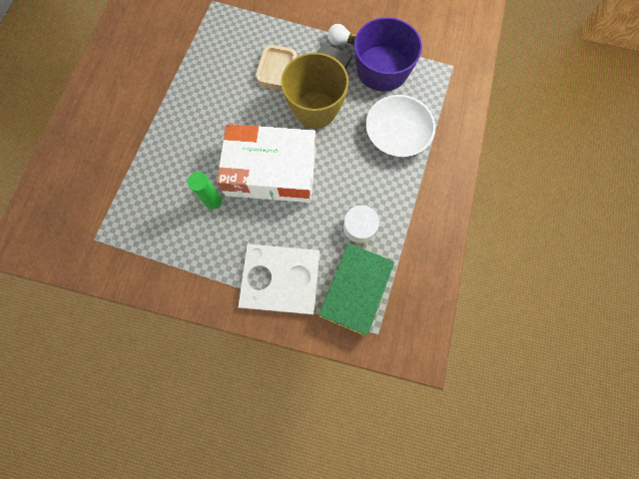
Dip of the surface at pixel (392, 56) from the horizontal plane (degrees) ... 0 degrees
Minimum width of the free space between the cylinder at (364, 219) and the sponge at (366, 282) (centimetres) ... 1.1 centimetres
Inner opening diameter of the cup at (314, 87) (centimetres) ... 9.0 centimetres
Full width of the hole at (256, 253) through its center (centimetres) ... 1.6 centimetres
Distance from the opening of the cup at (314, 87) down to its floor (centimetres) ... 6.8 centimetres
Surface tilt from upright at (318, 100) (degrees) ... 90 degrees
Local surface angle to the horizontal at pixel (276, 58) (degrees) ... 0 degrees
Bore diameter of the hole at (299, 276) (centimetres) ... 3.2 centimetres
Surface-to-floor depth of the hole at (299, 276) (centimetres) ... 0.6 centimetres
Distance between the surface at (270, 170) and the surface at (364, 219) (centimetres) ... 14.8 centimetres
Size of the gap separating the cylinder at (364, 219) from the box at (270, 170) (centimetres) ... 5.8 centimetres
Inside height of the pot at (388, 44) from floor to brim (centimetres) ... 4.8 centimetres
